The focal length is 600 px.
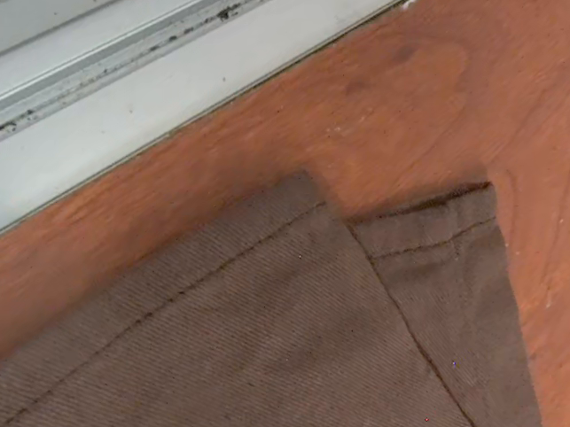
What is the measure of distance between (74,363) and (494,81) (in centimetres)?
18.7

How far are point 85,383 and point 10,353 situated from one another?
0.020 m

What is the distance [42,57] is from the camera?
0.724 ft

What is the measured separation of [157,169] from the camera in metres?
0.200

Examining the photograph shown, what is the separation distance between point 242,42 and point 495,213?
115 mm

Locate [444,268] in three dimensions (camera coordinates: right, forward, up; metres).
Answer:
(0.064, 0.231, -0.021)

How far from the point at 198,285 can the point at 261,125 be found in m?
0.055

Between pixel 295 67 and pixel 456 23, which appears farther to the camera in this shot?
pixel 456 23

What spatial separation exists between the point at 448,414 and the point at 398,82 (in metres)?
0.121

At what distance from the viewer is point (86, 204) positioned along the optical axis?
19.3 cm

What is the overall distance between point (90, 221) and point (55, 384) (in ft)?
0.149

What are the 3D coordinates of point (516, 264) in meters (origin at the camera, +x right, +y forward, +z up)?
(0.100, 0.246, -0.020)

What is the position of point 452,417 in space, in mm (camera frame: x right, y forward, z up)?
(67, 222, -76)

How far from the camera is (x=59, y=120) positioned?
21.3 cm

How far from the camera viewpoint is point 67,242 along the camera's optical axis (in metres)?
0.189

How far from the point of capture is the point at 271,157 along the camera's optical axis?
8.38 inches

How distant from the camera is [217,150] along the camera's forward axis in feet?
0.680

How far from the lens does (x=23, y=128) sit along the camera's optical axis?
0.211 m

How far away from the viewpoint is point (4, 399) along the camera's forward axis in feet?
0.582
